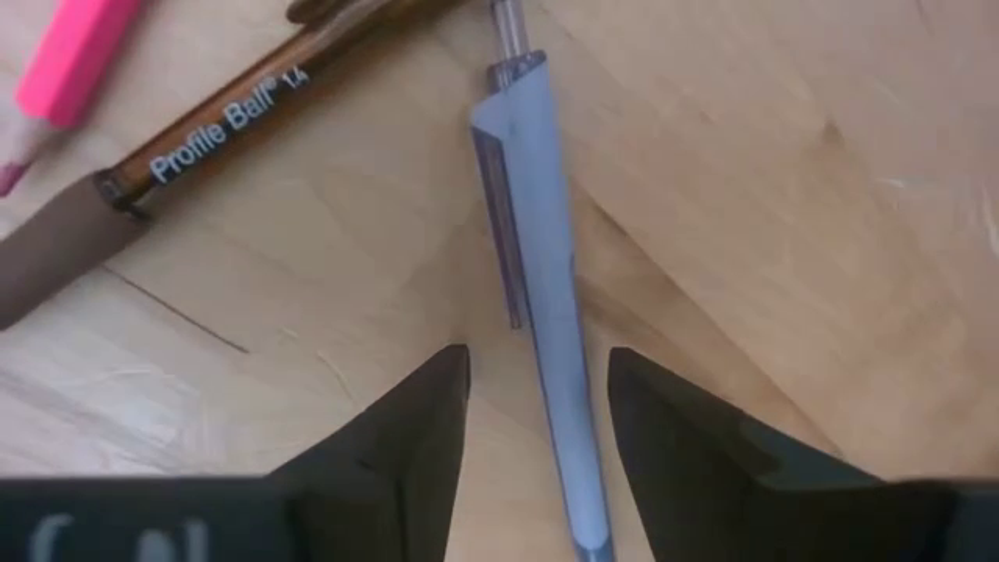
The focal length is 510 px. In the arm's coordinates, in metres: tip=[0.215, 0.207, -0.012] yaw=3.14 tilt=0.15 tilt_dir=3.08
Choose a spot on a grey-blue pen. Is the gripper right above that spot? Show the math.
Grey-blue pen: at (543, 297)
Where the gripper would land: (548, 368)
Offset right in the image: about -0.003 m
Offset up in the image: about 0.018 m
Image right, in the arm's axes = (cos(yaw), sin(yaw)) = (cos(3.14), sin(3.14)) = (-1.000, 0.002)
Image up, in the arm's axes = (-sin(yaw), cos(yaw)) = (-0.002, -1.000)
Move = offset right * image right + offset up * image up = -0.003 * (-1.000, 0.002) + 0.018 * (-0.002, -1.000) = (0.003, -0.018) m
Target = tip + move = (0.215, 0.207) + (0.003, -0.018) = (0.218, 0.189) m
Distance to move = sqrt(0.003^2 + (-0.018)^2) = 0.018 m
Lined up (within 0.02 m)? 0.018 < 0.02, so yes
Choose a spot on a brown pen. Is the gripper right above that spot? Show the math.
Brown pen: at (205, 133)
Where the gripper would land: (548, 368)
Offset right in the image: about -0.057 m
Offset up in the image: about 0.050 m
Image right, in the arm's axes = (cos(yaw), sin(yaw)) = (cos(3.14), sin(3.14)) = (-1.000, 0.002)
Image up, in the arm's axes = (-sin(yaw), cos(yaw)) = (-0.002, -1.000)
Move = offset right * image right + offset up * image up = -0.057 * (-1.000, 0.002) + 0.050 * (-0.002, -1.000) = (0.057, -0.050) m
Target = tip + move = (0.215, 0.207) + (0.057, -0.050) = (0.272, 0.157) m
Distance to move = sqrt(0.057^2 + (-0.050)^2) = 0.076 m
Lined up (within 0.02 m)? 0.076 >= 0.02, so no
